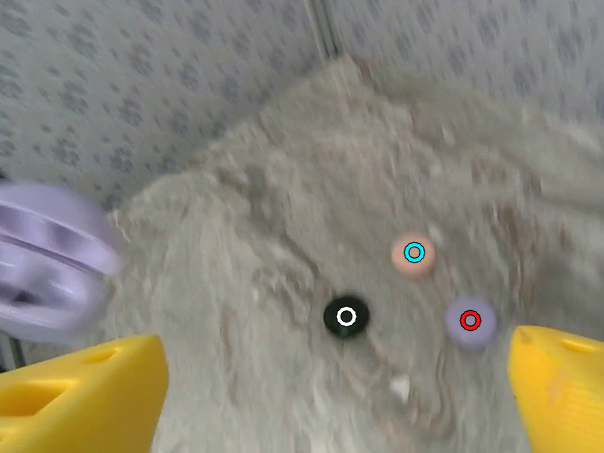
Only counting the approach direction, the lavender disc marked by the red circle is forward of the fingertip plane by 0.248 m.
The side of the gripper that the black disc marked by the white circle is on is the right.
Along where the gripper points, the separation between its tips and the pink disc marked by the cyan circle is 0.336 m.
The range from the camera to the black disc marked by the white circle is 0.447 m.
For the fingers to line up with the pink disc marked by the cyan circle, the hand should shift 0.092 m to the right.
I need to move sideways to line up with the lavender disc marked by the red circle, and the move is 0.131 m to the right.
